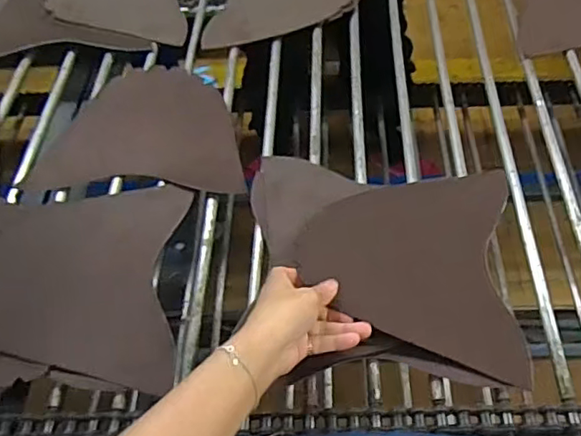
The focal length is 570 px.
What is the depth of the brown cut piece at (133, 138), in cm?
70.8
